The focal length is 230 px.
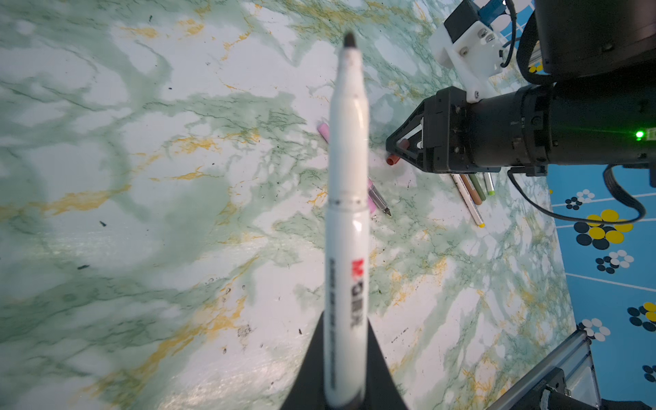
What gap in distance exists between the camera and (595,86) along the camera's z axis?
0.444 ft

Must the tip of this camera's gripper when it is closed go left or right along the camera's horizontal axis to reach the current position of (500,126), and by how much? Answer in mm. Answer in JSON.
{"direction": "right", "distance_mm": 121}

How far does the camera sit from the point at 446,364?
279mm

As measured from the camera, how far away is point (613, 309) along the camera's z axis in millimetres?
534

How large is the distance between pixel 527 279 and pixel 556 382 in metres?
0.165

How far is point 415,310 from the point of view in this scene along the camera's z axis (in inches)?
10.51

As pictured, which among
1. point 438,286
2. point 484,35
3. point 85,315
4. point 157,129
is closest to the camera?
point 85,315

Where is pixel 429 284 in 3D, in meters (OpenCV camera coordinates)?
(0.109, 0.111, 0.287)

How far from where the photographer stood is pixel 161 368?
0.142 m

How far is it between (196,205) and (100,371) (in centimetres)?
9.6

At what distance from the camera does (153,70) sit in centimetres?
16.5

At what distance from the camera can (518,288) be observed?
1.357 feet

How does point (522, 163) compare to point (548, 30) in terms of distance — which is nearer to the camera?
point (548, 30)

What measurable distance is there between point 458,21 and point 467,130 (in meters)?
0.096

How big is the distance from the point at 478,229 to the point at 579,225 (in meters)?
0.446

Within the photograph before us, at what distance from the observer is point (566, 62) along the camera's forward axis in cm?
13.1

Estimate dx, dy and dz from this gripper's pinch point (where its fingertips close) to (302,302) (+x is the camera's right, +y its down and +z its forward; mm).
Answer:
(-33, 39, 102)

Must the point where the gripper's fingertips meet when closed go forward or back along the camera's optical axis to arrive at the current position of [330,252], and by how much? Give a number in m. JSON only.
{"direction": "back", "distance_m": 0.046}

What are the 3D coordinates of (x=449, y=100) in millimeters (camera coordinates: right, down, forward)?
(88, -69, 191)

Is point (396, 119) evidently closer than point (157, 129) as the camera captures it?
No

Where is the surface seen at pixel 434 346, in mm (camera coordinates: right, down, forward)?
(108, 174, 273)

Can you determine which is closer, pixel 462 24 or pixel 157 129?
pixel 157 129

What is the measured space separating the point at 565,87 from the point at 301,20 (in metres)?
0.239

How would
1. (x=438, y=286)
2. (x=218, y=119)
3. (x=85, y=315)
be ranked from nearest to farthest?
(x=85, y=315) → (x=218, y=119) → (x=438, y=286)

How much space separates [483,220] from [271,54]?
14.43 inches

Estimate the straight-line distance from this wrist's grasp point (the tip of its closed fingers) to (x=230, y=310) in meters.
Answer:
0.113

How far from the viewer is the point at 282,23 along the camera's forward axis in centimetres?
23.2
